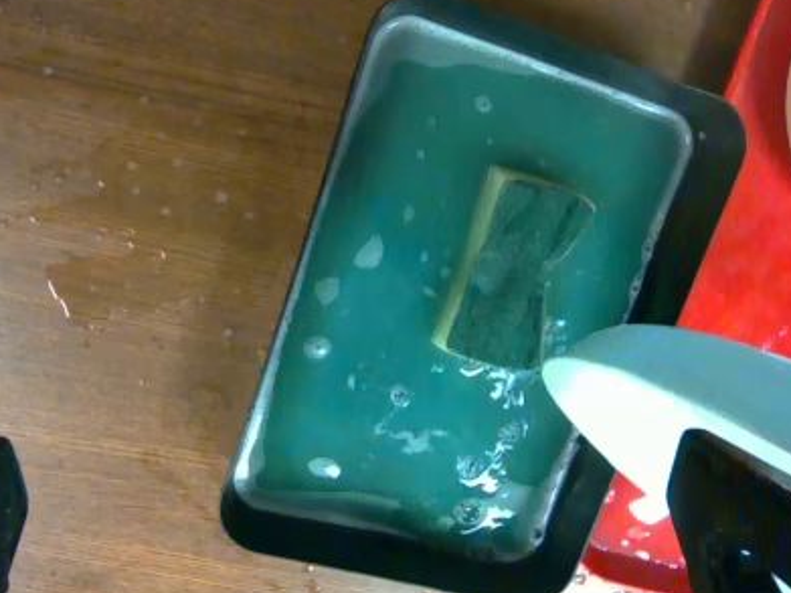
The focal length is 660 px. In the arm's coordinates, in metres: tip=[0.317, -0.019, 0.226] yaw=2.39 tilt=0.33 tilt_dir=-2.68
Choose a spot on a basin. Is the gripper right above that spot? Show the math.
Basin: at (371, 278)
Going straight down, the gripper lands at: (296, 233)
Gap right in the picture: about 0.037 m
Gap up in the picture: about -0.021 m
Picture right, in the arm's axes = (cos(yaw), sin(yaw)) = (cos(2.39), sin(2.39)) = (-0.731, 0.683)
Picture up, in the arm's axes = (-sin(yaw), cos(yaw)) = (-0.683, -0.731)
Move = gap right * picture right + gap up * picture up = 0.037 * (-0.731, 0.683) + (-0.021) * (-0.683, -0.731) = (-0.013, 0.041) m
Target = tip + move = (0.317, -0.019) + (-0.013, 0.041) = (0.304, 0.022) m
Distance to move = sqrt((-0.013)^2 + 0.041^2) = 0.043 m
Lined up (within 0.02 m)? 0.043 >= 0.02, so no
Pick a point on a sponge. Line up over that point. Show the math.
Sponge: at (514, 268)
Going straight down, the gripper lands at: (296, 233)
Gap right in the picture: about 0.107 m
Gap up in the picture: about -0.015 m
Picture right, in the arm's axes = (cos(yaw), sin(yaw)) = (cos(2.39), sin(2.39)) = (-0.731, 0.683)
Picture up, in the arm's axes = (-sin(yaw), cos(yaw)) = (-0.683, -0.731)
Move = gap right * picture right + gap up * picture up = 0.107 * (-0.731, 0.683) + (-0.015) * (-0.683, -0.731) = (-0.068, 0.084) m
Target = tip + move = (0.317, -0.019) + (-0.068, 0.084) = (0.249, 0.065) m
Distance to move = sqrt((-0.068)^2 + 0.084^2) = 0.108 m
Lined up before the move (within 0.02 m)? 0.108 >= 0.02, so no
